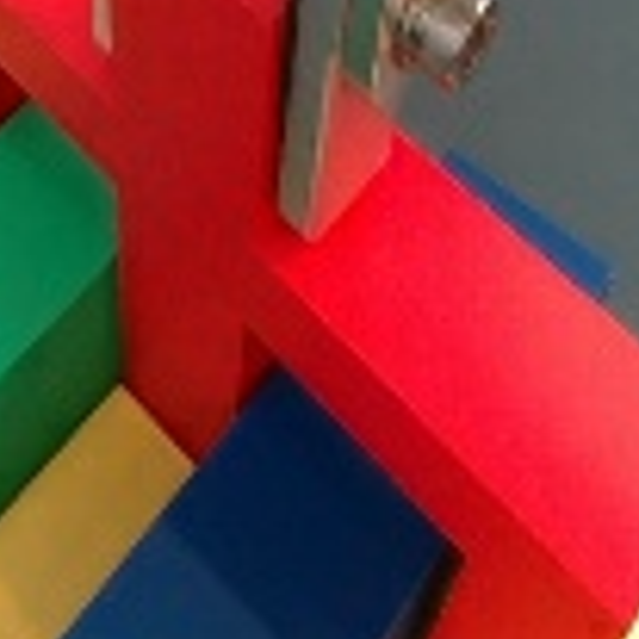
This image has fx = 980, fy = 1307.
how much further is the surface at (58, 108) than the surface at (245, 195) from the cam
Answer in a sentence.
The extra depth of the surface at (58, 108) over the surface at (245, 195) is 27 millimetres.

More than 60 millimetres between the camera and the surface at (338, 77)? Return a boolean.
true

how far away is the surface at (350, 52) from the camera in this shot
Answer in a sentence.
The depth at the surface at (350, 52) is 116 millimetres.

